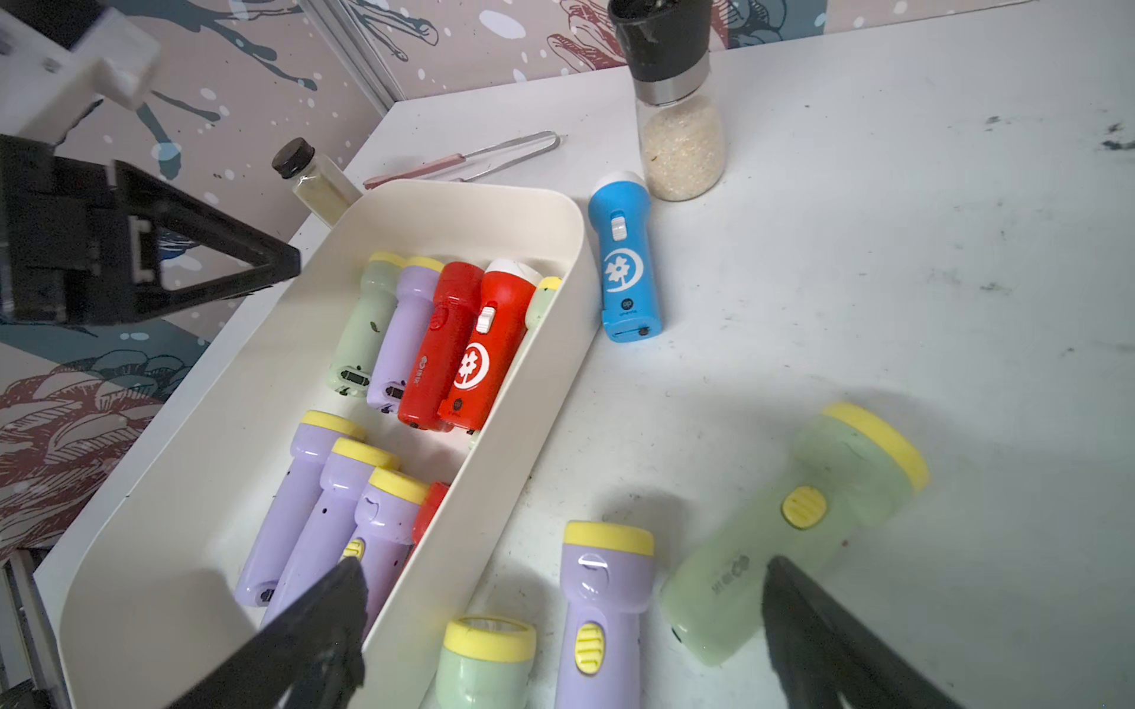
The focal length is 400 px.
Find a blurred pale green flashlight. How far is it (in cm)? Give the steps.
Position in the image: (793, 527)
Endpoints: (674, 633), (894, 429)
Apparent size = √((894 - 674)² + (633 - 429)²) = 300 px
Actual size ≈ 12.0 cm
Distance from the camera = focal length × actual size / apparent size = 400 × 12.0 / 300 = 16.0 cm
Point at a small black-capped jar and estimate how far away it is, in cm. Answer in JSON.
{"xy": [314, 178], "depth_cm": 41.6}
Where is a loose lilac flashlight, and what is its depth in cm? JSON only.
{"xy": [605, 589], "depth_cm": 17.6}
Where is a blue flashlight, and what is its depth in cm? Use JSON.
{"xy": [624, 270], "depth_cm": 26.8}
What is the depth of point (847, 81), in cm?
31.8
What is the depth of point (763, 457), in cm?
21.6
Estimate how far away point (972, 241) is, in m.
0.228
